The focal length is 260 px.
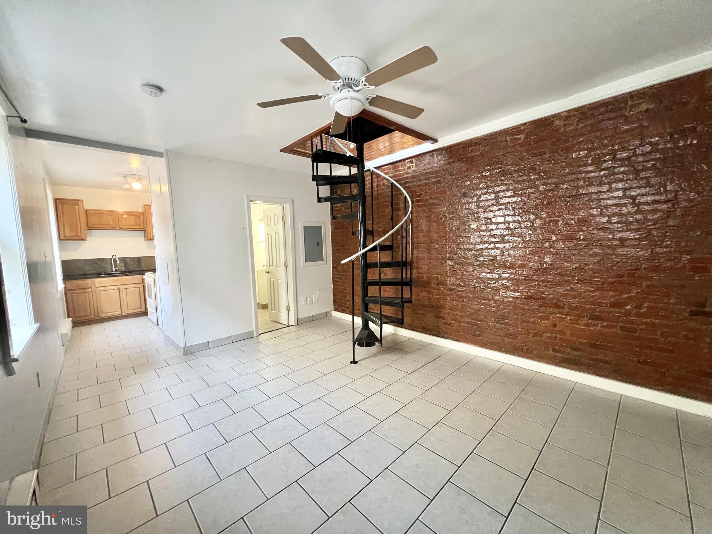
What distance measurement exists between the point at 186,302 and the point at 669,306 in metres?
5.12

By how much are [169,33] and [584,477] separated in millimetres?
3656

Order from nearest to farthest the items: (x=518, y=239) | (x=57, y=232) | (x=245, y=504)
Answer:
(x=245, y=504)
(x=518, y=239)
(x=57, y=232)

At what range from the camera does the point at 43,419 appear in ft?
6.86

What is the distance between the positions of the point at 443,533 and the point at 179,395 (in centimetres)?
254

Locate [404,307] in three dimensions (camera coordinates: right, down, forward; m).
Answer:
(0.71, 0.59, 3.89)

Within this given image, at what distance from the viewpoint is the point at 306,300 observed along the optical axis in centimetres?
503

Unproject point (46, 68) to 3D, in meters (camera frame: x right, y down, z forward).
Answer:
(-2.13, -1.37, 1.82)

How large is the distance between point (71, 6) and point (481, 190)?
3497mm

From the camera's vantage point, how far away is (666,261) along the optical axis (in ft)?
7.14

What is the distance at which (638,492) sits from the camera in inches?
58.9

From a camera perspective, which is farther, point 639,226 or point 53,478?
point 639,226

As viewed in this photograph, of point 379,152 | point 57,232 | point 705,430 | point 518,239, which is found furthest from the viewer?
point 57,232

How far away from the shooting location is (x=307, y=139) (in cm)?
331

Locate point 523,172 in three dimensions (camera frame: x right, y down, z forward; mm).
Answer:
(1794, -1008, 2838)

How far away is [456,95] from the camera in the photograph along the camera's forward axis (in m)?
2.41

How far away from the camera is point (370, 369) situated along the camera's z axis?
308 centimetres

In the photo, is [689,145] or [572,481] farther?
[689,145]

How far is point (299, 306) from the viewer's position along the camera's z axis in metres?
4.92

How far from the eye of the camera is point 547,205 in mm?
2703

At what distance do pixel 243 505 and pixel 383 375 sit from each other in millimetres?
1727

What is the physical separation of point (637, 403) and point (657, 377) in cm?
28
